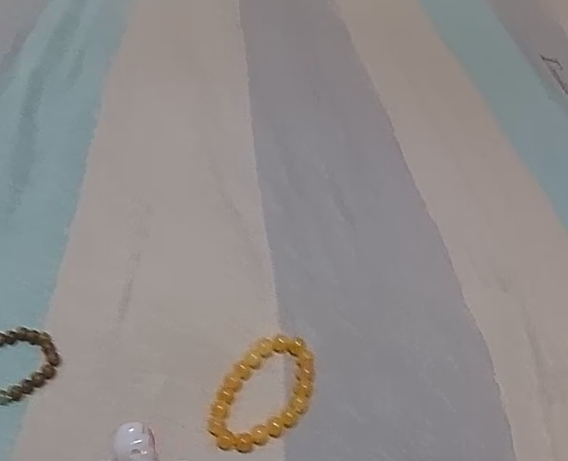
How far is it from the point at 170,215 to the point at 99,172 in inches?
3.31

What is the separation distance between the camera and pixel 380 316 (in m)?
0.344

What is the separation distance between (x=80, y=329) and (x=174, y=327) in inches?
2.32

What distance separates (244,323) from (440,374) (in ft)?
0.426

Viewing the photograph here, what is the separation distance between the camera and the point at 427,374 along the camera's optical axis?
1.041ft

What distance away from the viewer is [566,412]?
311mm

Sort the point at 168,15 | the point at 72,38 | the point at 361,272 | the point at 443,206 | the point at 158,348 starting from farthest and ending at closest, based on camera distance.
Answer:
the point at 168,15, the point at 72,38, the point at 443,206, the point at 361,272, the point at 158,348

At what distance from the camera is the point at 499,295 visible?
376 millimetres

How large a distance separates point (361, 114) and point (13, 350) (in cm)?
39.7

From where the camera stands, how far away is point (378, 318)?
1.125 feet

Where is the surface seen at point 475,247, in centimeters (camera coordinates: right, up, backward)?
(15.6, -0.7, -41.0)

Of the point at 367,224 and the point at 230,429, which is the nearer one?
the point at 230,429

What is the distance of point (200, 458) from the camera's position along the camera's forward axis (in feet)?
0.848

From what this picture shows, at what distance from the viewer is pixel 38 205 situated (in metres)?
0.389

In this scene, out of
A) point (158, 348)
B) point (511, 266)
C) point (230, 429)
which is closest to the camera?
point (230, 429)

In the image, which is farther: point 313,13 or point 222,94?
point 313,13

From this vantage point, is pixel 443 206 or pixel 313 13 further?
pixel 313 13

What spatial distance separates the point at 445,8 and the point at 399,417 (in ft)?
2.366

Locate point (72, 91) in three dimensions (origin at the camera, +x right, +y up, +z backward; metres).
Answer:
(-0.215, 0.158, -0.523)

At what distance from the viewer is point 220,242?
374 millimetres

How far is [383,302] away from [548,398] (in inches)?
5.33

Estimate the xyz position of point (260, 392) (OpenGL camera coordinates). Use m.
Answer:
(-0.012, -0.091, -0.289)

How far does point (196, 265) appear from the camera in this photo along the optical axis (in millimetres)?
356
